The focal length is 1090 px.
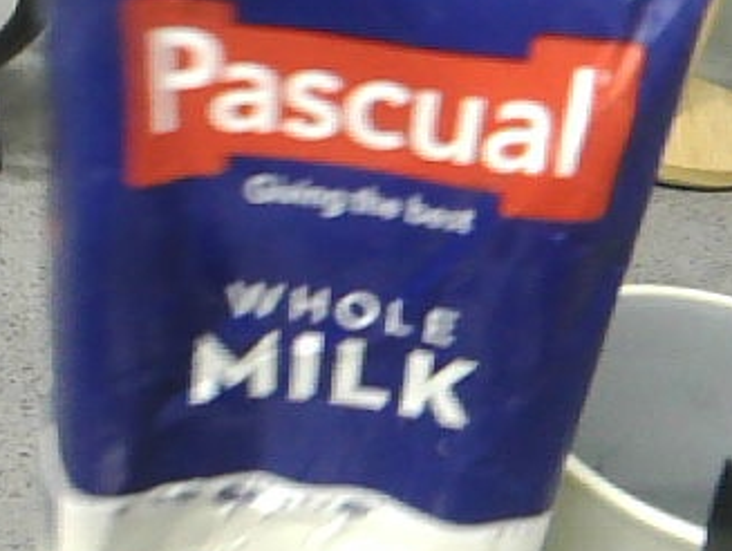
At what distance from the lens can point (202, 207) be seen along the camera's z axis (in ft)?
0.394

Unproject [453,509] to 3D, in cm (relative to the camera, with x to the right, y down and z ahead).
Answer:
(1.2, 3.2, 15.0)

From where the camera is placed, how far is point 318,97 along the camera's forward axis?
0.379 feet

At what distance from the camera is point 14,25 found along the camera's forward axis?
40.3cm

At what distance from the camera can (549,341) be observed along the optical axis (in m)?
0.137

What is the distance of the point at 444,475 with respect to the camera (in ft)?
0.481

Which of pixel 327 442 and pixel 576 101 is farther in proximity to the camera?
pixel 327 442

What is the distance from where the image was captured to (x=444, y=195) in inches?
4.85

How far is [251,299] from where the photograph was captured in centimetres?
12.8

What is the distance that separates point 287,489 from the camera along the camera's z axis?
146 millimetres

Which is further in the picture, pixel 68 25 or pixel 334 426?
pixel 334 426

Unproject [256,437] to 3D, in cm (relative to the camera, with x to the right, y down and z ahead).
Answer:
(-1.4, 2.1, 14.1)

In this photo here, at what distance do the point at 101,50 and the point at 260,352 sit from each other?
0.042m

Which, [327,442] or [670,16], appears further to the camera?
[327,442]

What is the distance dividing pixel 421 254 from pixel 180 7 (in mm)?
39

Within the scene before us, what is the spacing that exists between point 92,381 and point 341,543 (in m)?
0.044

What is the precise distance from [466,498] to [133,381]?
0.160 feet

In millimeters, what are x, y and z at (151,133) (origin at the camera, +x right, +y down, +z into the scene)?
(-22, -15, 114)

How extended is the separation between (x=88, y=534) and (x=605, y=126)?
8.4 cm

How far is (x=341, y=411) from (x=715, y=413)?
128 mm

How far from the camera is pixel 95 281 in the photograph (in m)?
0.123
